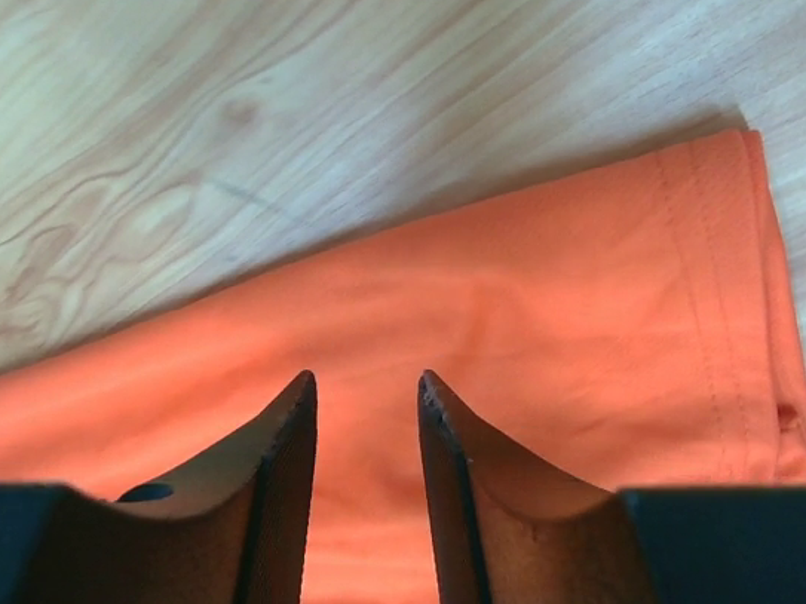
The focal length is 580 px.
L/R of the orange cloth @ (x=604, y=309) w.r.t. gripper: Right.
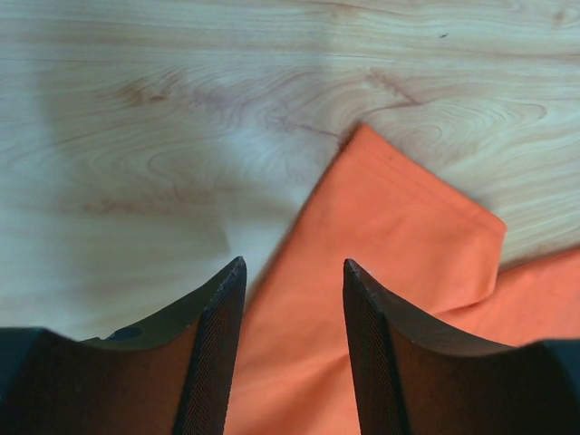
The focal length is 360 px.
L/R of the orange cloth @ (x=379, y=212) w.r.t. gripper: Right.
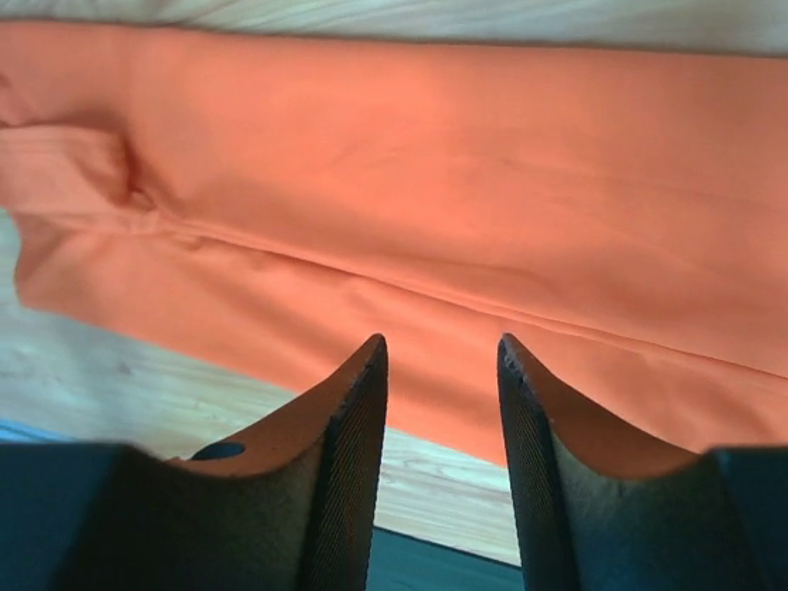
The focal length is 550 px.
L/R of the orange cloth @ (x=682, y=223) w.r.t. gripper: Right.
